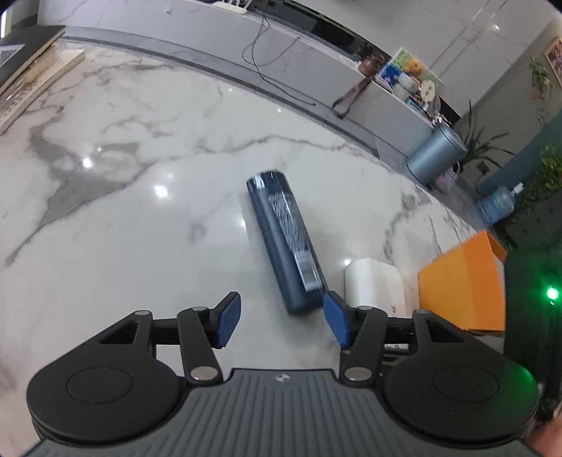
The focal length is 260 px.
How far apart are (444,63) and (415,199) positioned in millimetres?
1587

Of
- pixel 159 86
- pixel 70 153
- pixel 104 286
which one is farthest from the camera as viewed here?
pixel 159 86

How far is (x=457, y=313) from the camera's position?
0.746ft

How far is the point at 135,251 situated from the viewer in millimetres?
177

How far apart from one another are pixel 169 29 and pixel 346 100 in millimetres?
1157

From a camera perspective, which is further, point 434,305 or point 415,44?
point 415,44

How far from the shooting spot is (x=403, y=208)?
0.391 metres

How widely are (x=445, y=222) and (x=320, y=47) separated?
1300 millimetres

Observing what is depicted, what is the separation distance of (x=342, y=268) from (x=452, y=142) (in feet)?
4.925

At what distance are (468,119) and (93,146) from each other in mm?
2221

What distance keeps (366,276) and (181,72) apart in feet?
1.254

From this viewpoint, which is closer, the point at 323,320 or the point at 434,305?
the point at 323,320

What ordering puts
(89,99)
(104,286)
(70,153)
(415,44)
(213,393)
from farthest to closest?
(415,44) > (89,99) > (70,153) > (104,286) > (213,393)

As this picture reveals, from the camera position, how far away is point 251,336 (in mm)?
186

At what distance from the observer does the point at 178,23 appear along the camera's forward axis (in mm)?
1042

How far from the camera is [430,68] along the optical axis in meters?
1.286

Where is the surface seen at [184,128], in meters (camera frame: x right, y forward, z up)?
(-0.110, 0.266, 0.120)

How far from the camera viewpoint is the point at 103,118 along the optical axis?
22.1cm

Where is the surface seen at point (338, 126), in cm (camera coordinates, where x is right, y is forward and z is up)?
(32.2, 137.1, 61.1)

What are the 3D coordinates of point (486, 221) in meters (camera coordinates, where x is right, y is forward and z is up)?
(1.979, 1.963, 0.118)

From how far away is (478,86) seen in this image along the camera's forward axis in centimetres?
126.1

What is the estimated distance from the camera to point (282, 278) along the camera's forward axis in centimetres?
20.3

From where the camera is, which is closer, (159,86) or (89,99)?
(89,99)
